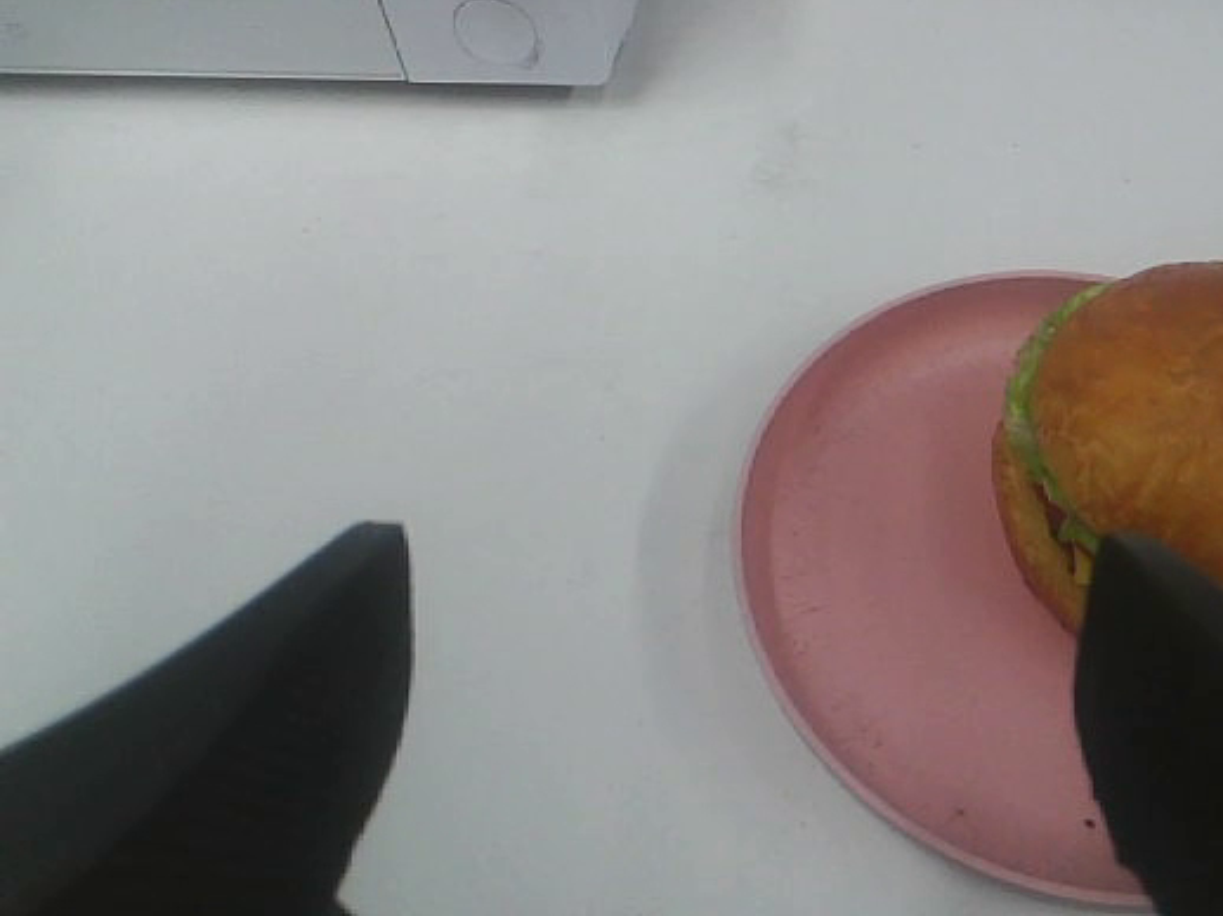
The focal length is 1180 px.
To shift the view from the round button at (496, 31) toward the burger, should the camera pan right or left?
Right
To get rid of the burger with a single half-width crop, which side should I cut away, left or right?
Right
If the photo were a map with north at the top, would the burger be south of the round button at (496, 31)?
Yes
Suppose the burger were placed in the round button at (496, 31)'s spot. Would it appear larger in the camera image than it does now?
No
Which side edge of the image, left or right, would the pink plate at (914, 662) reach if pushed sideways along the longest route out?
Left
